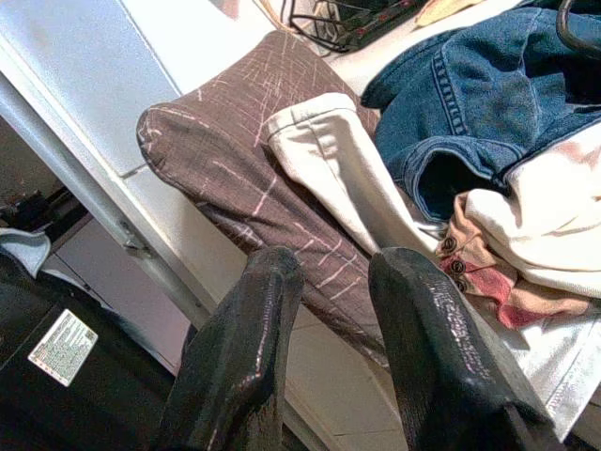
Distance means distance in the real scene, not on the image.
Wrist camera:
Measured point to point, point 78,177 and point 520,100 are 39.5 cm apart.
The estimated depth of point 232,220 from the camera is 24.8 cm.
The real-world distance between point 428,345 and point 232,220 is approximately 19.8 cm.
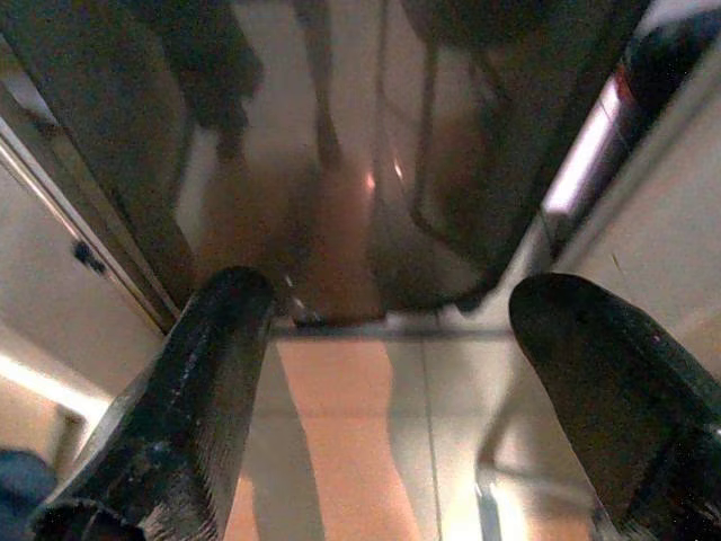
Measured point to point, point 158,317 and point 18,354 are 26.4 cm apart.
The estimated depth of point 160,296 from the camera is 69.6 cm.
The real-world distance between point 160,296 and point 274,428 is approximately 28.9 cm.
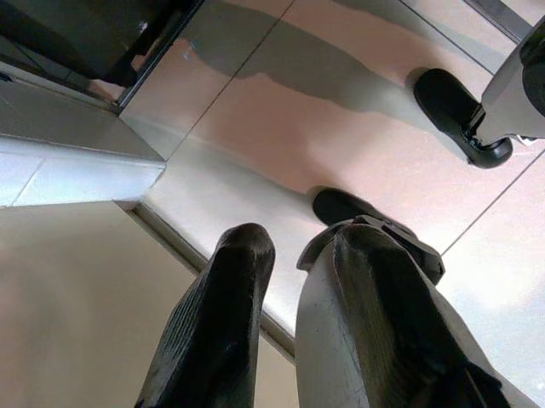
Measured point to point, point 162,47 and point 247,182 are 29.5 cm apart.
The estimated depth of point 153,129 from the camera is 65.4 cm.
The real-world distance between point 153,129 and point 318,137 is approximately 30.8 cm.
